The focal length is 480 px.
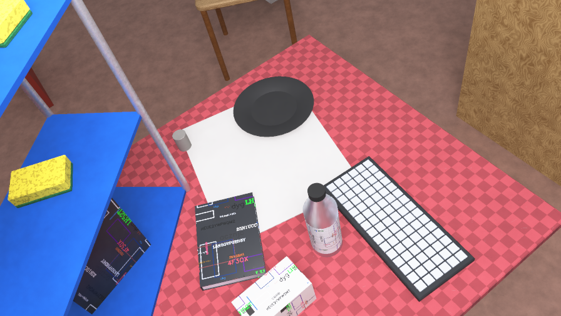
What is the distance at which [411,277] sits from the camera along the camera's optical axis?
854 millimetres

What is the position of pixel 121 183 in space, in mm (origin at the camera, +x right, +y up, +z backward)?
(-376, -60, -1128)

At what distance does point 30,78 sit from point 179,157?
170.9cm

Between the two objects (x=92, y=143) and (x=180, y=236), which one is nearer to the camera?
(x=92, y=143)

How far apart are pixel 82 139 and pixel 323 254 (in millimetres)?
496

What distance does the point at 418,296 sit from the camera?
2.736 ft

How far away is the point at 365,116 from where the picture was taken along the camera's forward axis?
112.2 cm

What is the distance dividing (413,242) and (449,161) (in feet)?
0.723

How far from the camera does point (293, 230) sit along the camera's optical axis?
0.974 metres

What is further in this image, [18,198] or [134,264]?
[134,264]

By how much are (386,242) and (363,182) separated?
14.5cm

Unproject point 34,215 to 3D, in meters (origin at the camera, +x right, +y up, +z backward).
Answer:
(-0.399, -0.093, -0.774)

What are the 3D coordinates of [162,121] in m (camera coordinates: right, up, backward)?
(-0.592, 0.184, -2.390)

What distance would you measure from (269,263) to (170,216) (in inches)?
9.90

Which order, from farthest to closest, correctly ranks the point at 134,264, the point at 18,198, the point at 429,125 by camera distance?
the point at 429,125
the point at 134,264
the point at 18,198

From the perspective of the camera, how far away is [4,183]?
7.607ft

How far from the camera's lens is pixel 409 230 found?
2.982ft

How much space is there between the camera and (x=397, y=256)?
0.885 m

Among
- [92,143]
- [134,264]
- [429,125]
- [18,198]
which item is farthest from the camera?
[429,125]

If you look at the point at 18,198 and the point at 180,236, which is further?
the point at 180,236

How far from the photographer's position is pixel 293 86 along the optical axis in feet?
3.960

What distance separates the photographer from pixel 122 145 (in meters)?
0.835

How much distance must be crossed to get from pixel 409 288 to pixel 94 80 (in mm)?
2333
